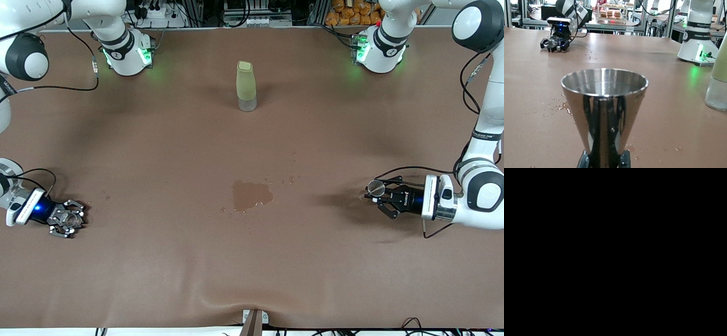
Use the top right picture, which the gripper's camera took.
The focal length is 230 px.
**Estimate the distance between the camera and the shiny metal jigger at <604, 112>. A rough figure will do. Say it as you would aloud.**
Eleven centimetres

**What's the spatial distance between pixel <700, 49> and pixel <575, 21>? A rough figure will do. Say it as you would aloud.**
Sixty-two centimetres

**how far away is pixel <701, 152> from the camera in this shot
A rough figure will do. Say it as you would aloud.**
Forty-three centimetres

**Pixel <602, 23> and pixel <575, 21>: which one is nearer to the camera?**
Pixel <575, 21>

